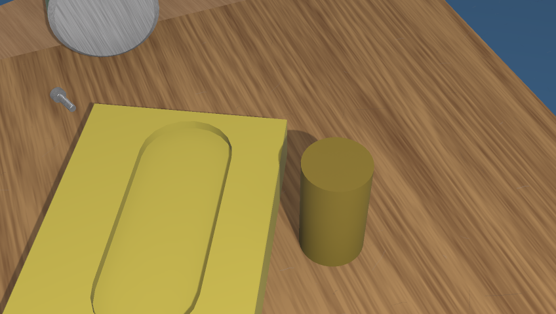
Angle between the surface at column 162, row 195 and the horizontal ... 0 degrees
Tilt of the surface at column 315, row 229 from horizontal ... 90 degrees
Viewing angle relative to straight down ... 42 degrees
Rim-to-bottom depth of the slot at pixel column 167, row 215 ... 0.6 cm
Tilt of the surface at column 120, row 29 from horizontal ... 90 degrees
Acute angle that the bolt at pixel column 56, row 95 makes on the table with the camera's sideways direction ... 47 degrees
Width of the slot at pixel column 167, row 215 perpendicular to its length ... 5.3 cm
